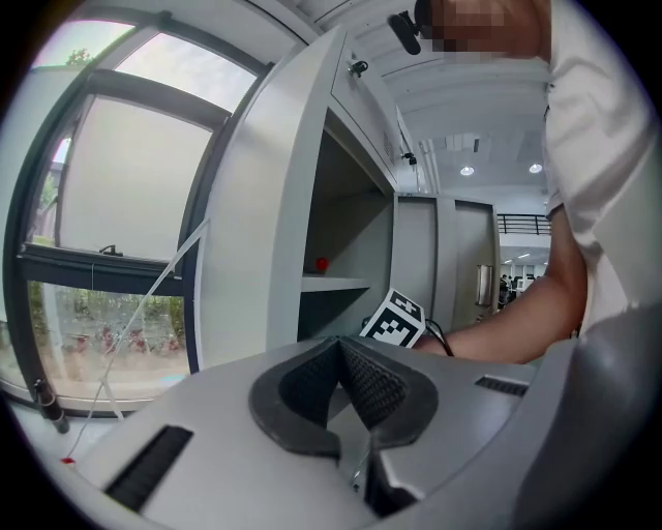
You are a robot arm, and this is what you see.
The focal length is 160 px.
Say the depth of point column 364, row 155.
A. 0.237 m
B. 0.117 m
A. 0.237 m

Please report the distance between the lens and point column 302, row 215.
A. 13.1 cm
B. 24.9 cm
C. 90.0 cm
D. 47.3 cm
A. 13.1 cm

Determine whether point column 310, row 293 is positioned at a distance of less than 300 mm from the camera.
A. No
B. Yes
A. No

